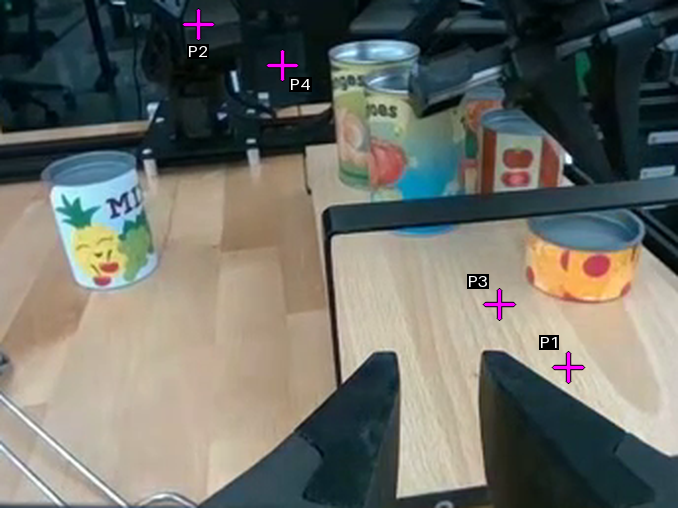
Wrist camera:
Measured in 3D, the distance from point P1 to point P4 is 0.88 meters.
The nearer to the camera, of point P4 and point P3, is point P3.
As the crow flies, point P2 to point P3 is 0.42 meters.
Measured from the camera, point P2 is 0.61 meters away.
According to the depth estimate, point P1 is 0.30 meters from the camera.
